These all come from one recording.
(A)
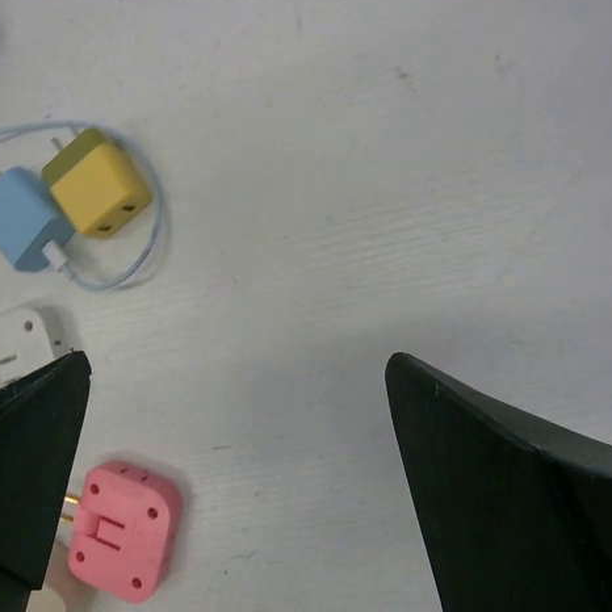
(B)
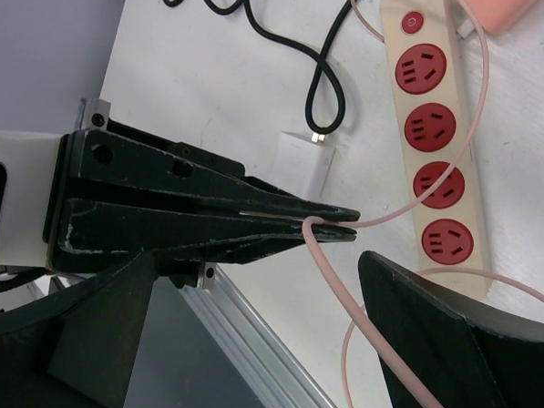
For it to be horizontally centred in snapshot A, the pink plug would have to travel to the right.
